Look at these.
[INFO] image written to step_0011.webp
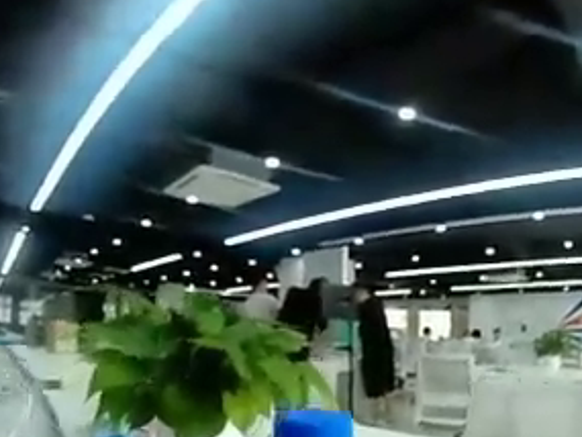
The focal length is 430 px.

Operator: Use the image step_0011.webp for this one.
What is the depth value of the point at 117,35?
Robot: 2.59 meters
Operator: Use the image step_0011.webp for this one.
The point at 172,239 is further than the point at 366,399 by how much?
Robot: 1.66 meters
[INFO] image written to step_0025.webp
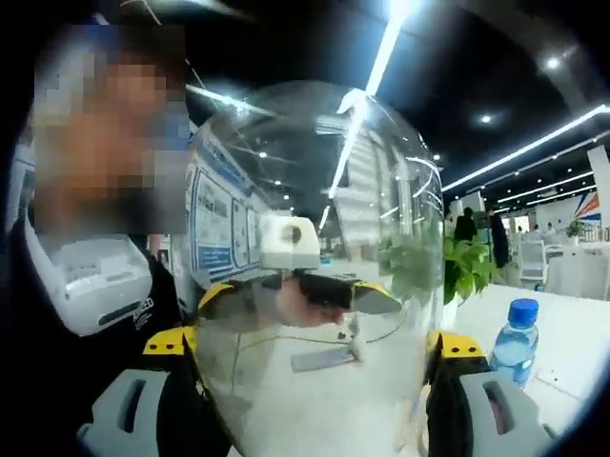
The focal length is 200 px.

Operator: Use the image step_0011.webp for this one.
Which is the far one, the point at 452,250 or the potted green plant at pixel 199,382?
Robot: the point at 452,250
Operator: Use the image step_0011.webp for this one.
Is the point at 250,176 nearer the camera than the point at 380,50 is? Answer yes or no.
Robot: no
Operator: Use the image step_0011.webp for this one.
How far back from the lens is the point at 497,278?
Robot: 4.65 meters
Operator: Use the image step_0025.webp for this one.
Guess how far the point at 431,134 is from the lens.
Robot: 2.63 meters
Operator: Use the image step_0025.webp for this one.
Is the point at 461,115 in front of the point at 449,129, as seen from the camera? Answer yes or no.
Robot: yes
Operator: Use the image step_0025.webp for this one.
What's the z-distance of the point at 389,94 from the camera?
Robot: 2.00 meters
